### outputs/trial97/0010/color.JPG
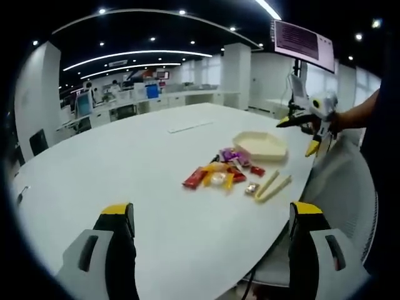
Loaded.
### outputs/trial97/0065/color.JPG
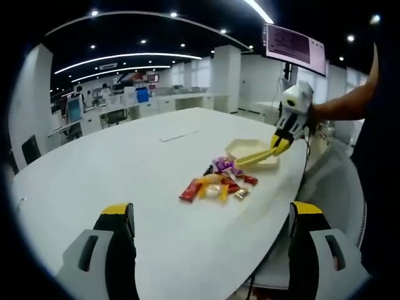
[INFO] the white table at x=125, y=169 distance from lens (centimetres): 39.8
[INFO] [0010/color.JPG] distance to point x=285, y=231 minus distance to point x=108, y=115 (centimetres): -150.7
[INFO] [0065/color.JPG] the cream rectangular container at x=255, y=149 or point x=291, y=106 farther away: cream rectangular container at x=255, y=149
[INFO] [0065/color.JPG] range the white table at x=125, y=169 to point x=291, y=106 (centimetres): 55.1
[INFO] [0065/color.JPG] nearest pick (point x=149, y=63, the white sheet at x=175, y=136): white sheet at x=175, y=136
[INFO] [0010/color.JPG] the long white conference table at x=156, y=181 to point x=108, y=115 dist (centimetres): 220.6
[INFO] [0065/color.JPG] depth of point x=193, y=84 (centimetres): 584.7
